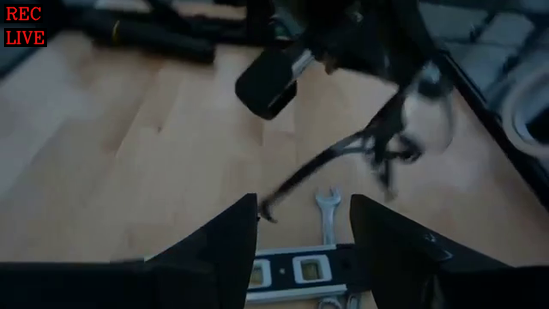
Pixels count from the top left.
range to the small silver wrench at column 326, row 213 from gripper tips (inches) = 7.8
